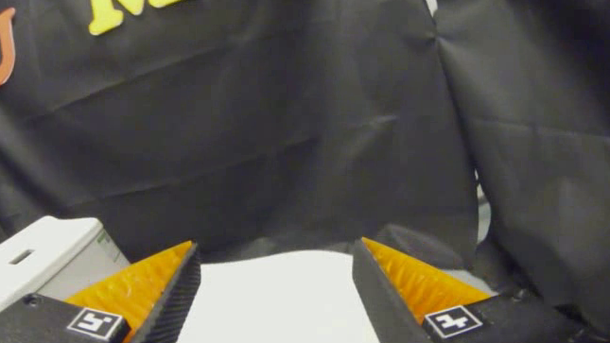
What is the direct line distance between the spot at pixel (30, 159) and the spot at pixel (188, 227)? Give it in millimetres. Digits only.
735
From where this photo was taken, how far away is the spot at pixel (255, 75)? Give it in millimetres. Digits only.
841
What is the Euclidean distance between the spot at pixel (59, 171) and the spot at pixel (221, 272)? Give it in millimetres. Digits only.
866
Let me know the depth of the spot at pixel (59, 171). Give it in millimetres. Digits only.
882
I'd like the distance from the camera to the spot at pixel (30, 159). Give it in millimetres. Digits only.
842
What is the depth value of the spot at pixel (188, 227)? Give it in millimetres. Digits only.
1040
